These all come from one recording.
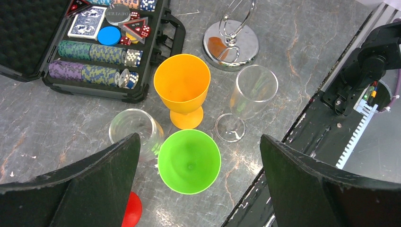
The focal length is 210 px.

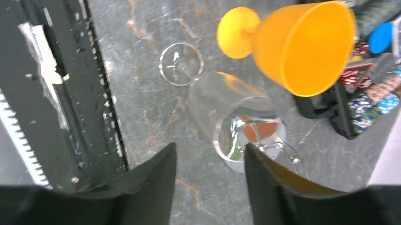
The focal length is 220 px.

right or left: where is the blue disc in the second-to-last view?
Left.

